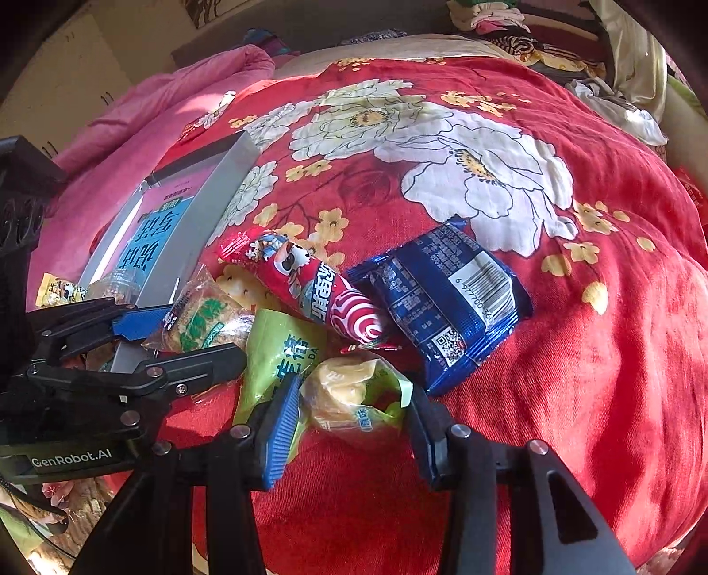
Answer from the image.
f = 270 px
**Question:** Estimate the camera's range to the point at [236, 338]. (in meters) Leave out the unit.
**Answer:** 0.128

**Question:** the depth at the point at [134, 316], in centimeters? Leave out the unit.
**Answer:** 12.1

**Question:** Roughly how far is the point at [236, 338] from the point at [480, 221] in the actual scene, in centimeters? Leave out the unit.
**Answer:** 14.4

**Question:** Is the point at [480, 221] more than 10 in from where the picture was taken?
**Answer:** Nope.

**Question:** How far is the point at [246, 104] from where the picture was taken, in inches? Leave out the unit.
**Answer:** 16.4

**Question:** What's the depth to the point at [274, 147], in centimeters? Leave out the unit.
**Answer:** 25.4

